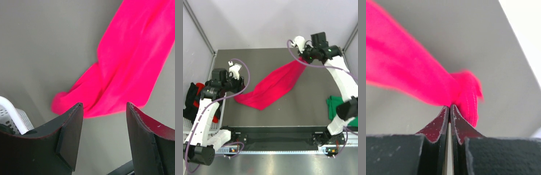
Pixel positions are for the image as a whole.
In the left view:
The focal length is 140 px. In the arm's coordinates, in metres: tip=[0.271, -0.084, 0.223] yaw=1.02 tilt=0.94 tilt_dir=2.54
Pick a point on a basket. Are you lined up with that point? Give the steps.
Basket: at (3, 105)
Where the gripper would land if it went straight down: (99, 101)
Gap right in the image ≈ -0.166 m
Gap up in the image ≈ -0.005 m
Image right, in the arm's axes = (cos(yaw), sin(yaw)) = (cos(1.02), sin(1.02)) = (0.523, 0.852)
Image up, in the arm's axes = (-sin(yaw), cos(yaw)) = (-0.852, 0.523)
Move = gap right × image right + gap up × image up = -0.166 × (0.523, 0.852) + (-0.005) × (-0.852, 0.523) = (-0.083, -0.144) m
Goal = tip + move = (0.271, -0.084) + (-0.083, -0.144) = (0.188, -0.228) m
Length of the move = √((-0.083)² + (-0.144)²) = 0.166 m
Lined up (within 0.02 m)? 0.166 ≥ 0.02, so no
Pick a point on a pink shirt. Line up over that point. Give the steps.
Pink shirt: at (130, 65)
Where the gripper would land if it went straight down: (99, 101)
Gap right in the image ≈ 0.073 m
Gap up in the image ≈ 0.084 m
Image right, in the arm's axes = (cos(yaw), sin(yaw)) = (cos(1.02), sin(1.02)) = (0.523, 0.852)
Image up, in the arm's axes = (-sin(yaw), cos(yaw)) = (-0.852, 0.523)
Move = gap right × image right + gap up × image up = 0.073 × (0.523, 0.852) + 0.084 × (-0.852, 0.523) = (-0.033, 0.106) m
Goal = tip + move = (0.271, -0.084) + (-0.033, 0.106) = (0.238, 0.022) m
Length of the move = √((-0.033)² + 0.106²) = 0.111 m
Lined up to begin with (within 0.02 m)? 0.111 ≥ 0.02, so no
